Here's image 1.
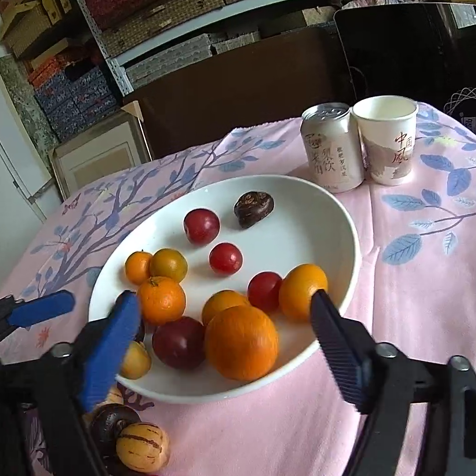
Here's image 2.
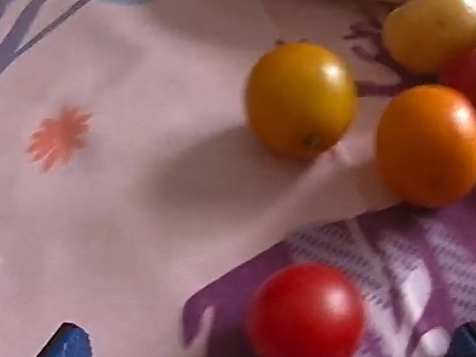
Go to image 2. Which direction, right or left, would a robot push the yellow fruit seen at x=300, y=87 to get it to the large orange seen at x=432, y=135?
right
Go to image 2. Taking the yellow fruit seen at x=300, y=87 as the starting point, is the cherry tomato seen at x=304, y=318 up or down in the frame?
down
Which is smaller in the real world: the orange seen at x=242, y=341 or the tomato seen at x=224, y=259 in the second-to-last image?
tomato
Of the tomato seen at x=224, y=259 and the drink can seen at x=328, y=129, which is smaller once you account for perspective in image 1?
tomato
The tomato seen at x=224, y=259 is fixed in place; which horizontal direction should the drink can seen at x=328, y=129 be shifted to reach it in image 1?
left
